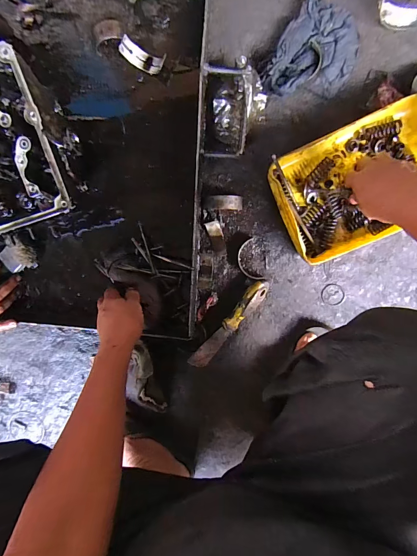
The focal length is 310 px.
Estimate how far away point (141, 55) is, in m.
0.482
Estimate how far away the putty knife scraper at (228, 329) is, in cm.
55.7
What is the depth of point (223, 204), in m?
0.515
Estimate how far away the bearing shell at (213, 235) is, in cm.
54.6
